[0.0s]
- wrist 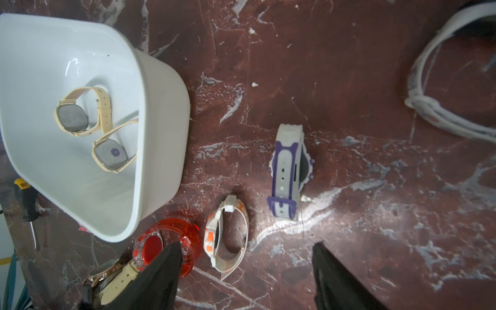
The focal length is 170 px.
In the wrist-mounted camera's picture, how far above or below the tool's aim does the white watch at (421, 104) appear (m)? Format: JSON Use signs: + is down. {"down_m": -0.066}
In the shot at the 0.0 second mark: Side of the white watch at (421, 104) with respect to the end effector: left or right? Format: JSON {"estimate": "right"}
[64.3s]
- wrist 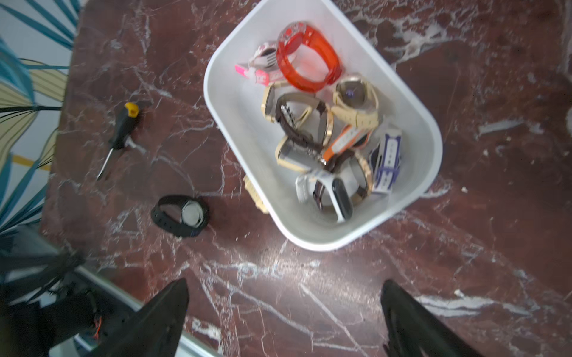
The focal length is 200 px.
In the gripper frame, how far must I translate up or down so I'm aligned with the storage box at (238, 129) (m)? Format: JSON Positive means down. {"down_m": -0.023}
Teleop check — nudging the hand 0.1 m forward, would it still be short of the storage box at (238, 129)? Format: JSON {"estimate": true}
